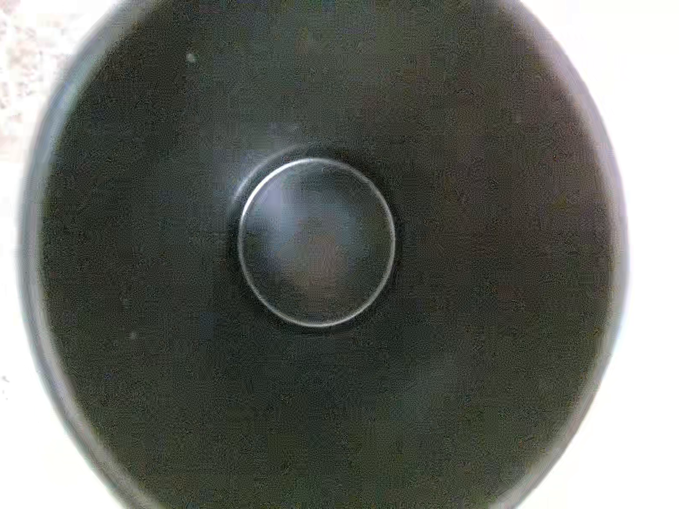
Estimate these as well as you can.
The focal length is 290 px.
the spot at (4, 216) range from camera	5in
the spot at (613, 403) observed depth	6in
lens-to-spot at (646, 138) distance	6in
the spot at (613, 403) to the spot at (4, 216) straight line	12in
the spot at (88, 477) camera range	6in
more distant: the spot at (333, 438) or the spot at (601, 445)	the spot at (601, 445)
